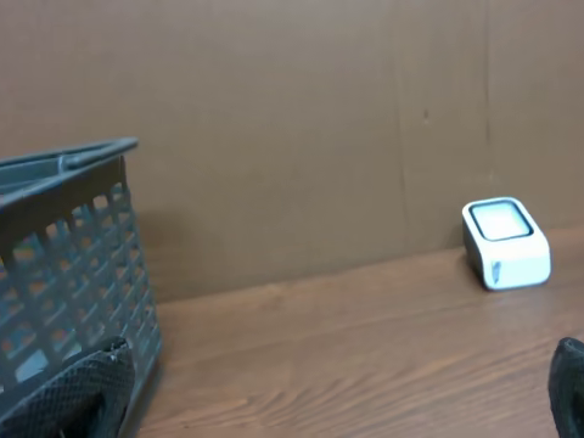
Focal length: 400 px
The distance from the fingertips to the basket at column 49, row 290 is 10.6 in.
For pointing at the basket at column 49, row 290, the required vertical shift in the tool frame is down.
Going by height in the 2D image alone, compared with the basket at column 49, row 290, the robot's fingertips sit lower.
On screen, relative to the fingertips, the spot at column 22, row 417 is lower.
